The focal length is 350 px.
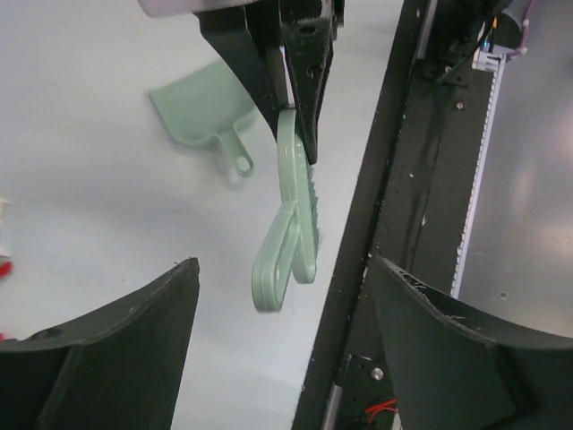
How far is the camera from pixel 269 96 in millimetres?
207

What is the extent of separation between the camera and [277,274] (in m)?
0.151

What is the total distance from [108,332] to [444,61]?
58.7 centimetres

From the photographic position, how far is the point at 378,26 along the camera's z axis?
0.548 m

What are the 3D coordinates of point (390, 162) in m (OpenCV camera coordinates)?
(0.147, -0.080, 0.507)

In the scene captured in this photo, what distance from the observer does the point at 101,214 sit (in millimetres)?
497

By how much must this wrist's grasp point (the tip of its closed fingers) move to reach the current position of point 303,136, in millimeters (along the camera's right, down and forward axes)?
(11, -71, 80)

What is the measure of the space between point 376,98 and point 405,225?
0.642ft

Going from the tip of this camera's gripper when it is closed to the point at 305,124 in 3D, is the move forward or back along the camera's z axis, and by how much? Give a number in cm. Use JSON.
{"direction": "forward", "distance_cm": 7.4}

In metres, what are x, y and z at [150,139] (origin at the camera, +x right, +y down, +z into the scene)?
(-0.206, -0.116, 0.516)

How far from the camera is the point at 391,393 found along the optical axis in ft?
1.458

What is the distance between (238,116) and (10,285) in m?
0.398

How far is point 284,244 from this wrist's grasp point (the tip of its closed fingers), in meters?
0.018

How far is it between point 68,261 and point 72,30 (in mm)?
365

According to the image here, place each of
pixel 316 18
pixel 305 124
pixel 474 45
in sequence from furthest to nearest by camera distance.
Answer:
1. pixel 474 45
2. pixel 305 124
3. pixel 316 18

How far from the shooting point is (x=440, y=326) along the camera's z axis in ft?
0.262

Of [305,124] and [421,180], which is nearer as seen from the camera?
[305,124]

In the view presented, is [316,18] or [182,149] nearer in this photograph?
[316,18]

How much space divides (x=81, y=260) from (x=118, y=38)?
0.347 meters

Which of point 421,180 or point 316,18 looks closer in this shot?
point 316,18

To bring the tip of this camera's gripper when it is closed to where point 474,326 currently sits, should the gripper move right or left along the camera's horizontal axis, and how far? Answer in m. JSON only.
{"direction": "right", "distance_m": 0.043}

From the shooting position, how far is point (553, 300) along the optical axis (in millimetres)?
467

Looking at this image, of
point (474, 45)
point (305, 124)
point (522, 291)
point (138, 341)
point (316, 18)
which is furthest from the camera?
point (474, 45)

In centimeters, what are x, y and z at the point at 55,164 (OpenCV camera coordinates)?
(-34.5, -7.9, 50.9)

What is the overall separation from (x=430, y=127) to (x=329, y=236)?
22.1 centimetres

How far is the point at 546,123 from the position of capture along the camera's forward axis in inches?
20.22

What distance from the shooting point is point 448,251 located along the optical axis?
48.0 cm
